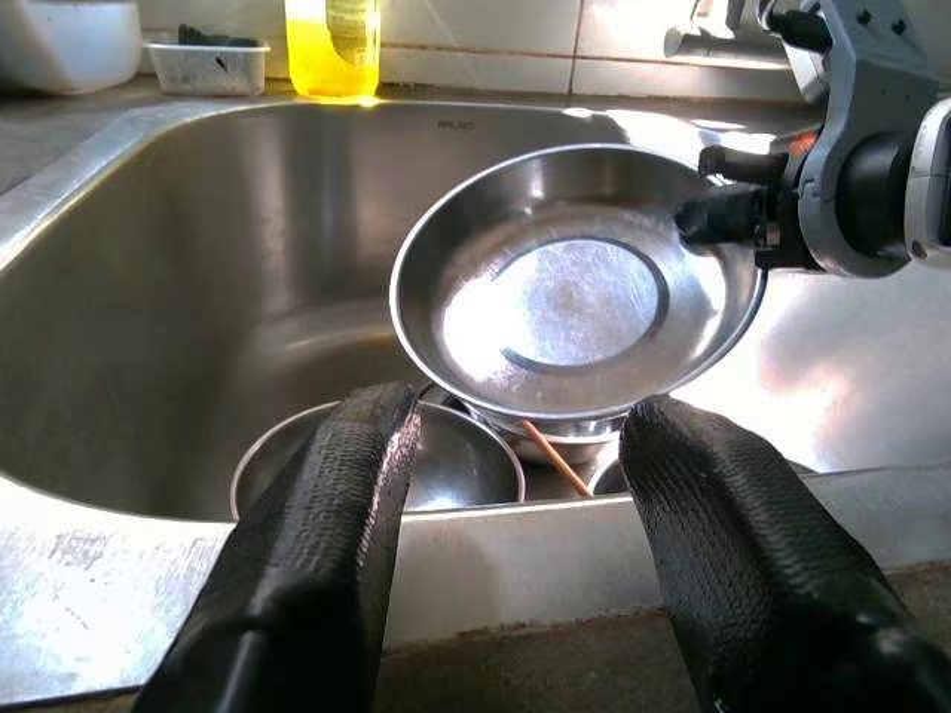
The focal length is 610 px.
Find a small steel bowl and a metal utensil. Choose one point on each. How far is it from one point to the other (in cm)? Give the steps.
Small steel bowl: at (464, 468), depth ~ 32.6 cm
Metal utensil: at (550, 296), depth ~ 30.9 cm
Gap across the image ~ 10.2 cm
Depth gap = 32.6 - 30.9 = 1.7 cm
Total distance = sqrt(gap across the image**2 + depth gap**2) = sqrt(10.2**2 + 1.7**2) = 10.3 cm
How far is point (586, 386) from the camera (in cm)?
27.8
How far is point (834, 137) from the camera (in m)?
0.217
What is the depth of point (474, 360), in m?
0.292
